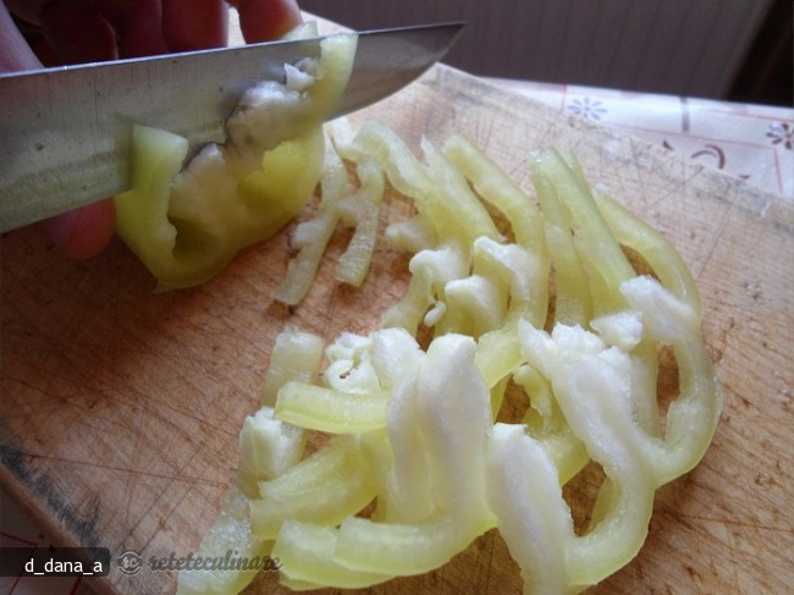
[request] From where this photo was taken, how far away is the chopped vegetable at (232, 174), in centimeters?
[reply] roughly 29.1 cm
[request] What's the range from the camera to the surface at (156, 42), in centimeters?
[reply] roughly 32.5 cm
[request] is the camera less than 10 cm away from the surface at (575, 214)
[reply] nope
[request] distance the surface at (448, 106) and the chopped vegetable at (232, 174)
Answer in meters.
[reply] roughly 0.072 m
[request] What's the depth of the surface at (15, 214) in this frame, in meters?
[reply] roughly 0.262 m
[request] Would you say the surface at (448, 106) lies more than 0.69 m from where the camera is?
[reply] nope
